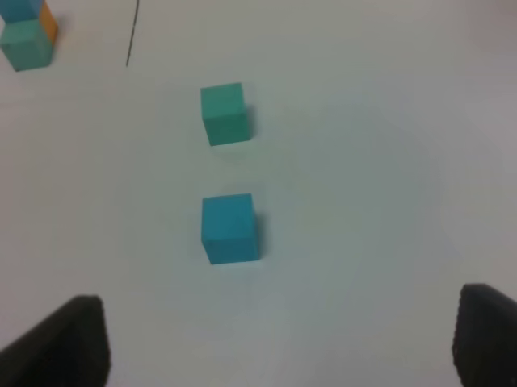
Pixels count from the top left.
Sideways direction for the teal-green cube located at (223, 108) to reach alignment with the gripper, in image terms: right.
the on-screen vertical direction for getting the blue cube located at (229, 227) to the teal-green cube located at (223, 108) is up
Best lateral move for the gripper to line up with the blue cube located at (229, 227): left.
